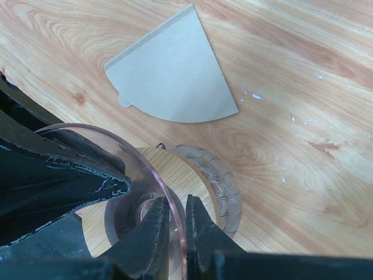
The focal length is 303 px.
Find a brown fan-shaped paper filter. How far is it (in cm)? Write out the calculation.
Pixel: (174, 74)
Endpoints: (119, 99), (215, 57)
Size in pixels = sqrt((215 - 119)^2 + (99 - 57)^2) = 105 px
True size: about 11.0 cm
Depth = focal length * true size / size in pixels = 303 * 11.0 / 105 = 31.7 cm
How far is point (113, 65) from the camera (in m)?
0.325
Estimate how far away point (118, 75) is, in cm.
32.3
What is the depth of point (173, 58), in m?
0.299
